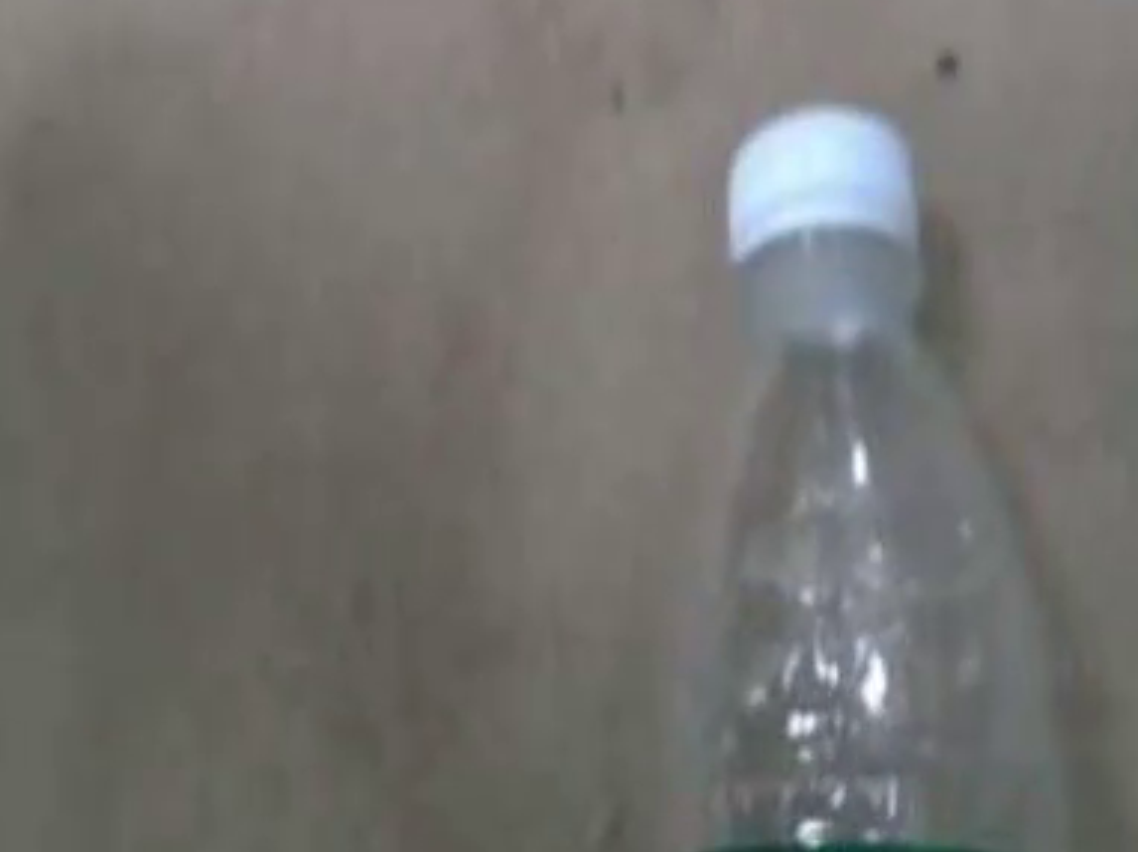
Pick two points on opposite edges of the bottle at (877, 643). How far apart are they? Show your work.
Real size ≈ 5.1 cm
Opposite edges: (695, 643), (1041, 643)
Size in the image = 1041 − 695 = 346 px
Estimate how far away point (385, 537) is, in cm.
27.0
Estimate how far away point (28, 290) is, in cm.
30.9
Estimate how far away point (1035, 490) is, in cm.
23.9
